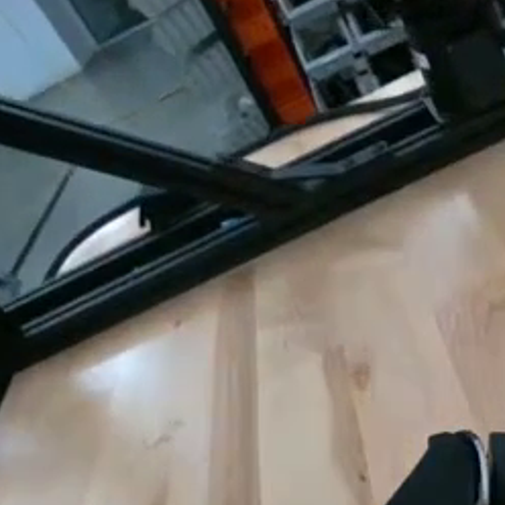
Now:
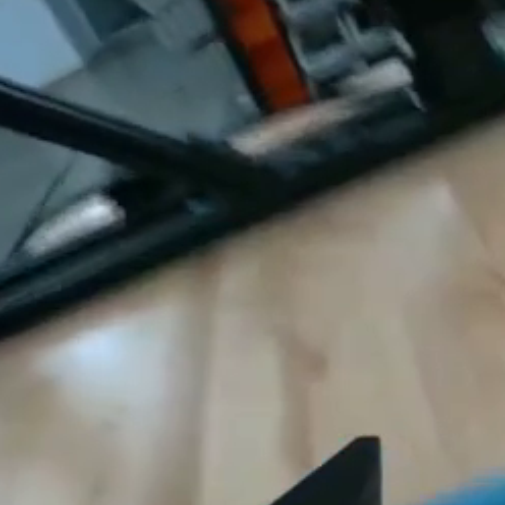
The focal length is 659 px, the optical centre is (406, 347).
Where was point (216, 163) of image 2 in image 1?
[245, 181]
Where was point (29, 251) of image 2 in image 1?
[65, 270]
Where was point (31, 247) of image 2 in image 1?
[67, 266]
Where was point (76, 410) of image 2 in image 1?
[127, 425]
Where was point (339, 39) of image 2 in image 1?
[340, 39]
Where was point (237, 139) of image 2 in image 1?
[258, 153]
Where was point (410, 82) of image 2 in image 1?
[425, 91]
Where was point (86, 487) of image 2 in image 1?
[147, 499]
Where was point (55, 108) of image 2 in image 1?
[95, 137]
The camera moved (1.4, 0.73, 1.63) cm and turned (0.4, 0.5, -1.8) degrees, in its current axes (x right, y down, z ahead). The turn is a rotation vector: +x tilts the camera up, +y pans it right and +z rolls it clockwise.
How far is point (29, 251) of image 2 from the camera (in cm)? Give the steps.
In image 1: (65, 270)
Lens distortion: small
With the camera's turn undone = (65, 270) rotated by (-0.4, -0.5, 1.8) degrees = (61, 264)
Disparity in x = 61 - 29 = 32 px
Pixels from centre = 61 - 406 = -345 px
Depth = (focal length × move right - pixels from centre × move ahead) / disparity = (659 × 1.4 - (-345) × 1.63) / 32 = (922.6 - (-562.35)) / 32 = 1484.95 / 32 = 46.4 cm
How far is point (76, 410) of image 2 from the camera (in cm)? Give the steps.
In image 1: (127, 425)
Lens distortion: small
With the camera's turn undone = (127, 425) rotated by (-0.4, -0.5, 1.8) degrees = (118, 421)
Disparity in x = 118 - 76 = 42 px
Pixels from centre = 118 - 406 = -288 px
Depth = (focal length × move right - pixels from centre × move ahead) / disparity = (659 × 1.4 - (-288) × 1.63) / 42 = (922.6 - (-469.44)) / 42 = 1392.04 / 42 = 33.1 cm
